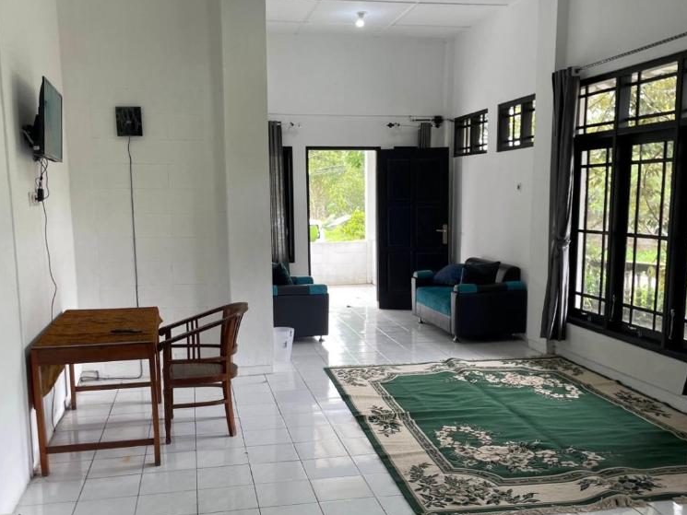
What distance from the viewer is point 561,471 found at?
3.48 m

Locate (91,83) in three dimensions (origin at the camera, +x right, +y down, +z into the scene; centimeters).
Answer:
(-193, -133, 518)

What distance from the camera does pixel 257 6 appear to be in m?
5.24

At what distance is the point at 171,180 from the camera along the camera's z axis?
534 centimetres

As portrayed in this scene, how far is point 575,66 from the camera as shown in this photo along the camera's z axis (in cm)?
552

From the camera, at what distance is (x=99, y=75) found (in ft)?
17.0

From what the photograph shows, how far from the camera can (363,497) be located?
3233 mm

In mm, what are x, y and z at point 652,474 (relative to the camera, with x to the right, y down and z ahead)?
(1600, 1123, 3431)

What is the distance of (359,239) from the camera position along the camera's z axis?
11.4 meters

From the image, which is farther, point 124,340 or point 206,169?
point 206,169

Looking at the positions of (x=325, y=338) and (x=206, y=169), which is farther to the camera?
(x=325, y=338)

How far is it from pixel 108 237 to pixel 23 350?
6.44 ft

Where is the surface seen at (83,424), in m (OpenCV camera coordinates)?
(-1.70, 1.09, 4.30)

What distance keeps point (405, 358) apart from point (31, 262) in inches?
132

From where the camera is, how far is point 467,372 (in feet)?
17.7

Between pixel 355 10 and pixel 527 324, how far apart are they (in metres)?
3.70

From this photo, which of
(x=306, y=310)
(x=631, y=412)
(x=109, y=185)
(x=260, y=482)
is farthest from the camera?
(x=306, y=310)

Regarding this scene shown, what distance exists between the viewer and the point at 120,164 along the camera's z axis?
524 centimetres

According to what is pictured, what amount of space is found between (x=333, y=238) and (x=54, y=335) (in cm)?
814

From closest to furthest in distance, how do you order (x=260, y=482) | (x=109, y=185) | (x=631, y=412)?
(x=260, y=482) < (x=631, y=412) < (x=109, y=185)

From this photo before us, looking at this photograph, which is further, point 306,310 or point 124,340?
point 306,310

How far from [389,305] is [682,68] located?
16.0ft

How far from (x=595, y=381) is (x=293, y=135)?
494 cm
